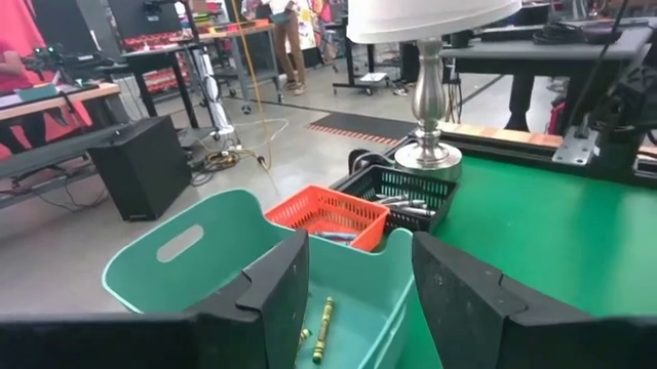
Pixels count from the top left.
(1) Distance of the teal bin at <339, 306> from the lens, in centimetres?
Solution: 38.5 cm.
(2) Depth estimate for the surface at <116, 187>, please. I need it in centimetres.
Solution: 214.3 cm.
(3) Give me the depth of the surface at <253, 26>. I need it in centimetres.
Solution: 398.1 cm.
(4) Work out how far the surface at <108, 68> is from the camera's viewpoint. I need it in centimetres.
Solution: 256.9 cm.
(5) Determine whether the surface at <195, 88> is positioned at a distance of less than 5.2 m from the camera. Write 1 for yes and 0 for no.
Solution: 1
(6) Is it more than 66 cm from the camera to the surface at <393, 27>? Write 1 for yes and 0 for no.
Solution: 0
